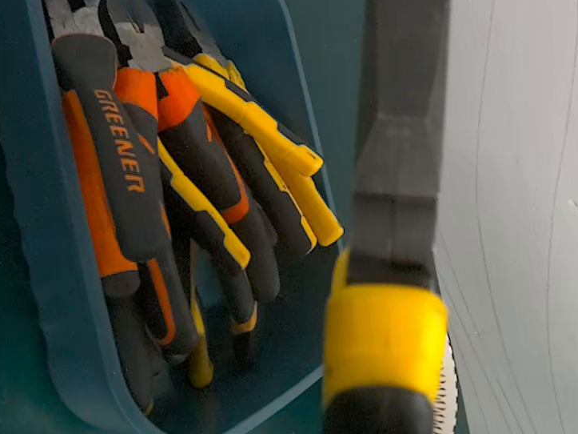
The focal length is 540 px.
pixel (149, 308) further from lens than pixel (237, 383)
Answer yes or no. Answer: no
In this picture, how far from the camera is pixel (517, 384)? Answer: about 22.6 inches
Estimate the camera's range to pixel (511, 96). Answer: about 21.8 inches
Tell me the distance from the camera to pixel (9, 105). Answer: about 10.0 inches
Not the pixel distance, the real one: how far is pixel (149, 308) from pixel (237, 383)? Answer: about 3.4 inches
How far is pixel (196, 5) from where the picture was taken? Answer: about 13.9 inches
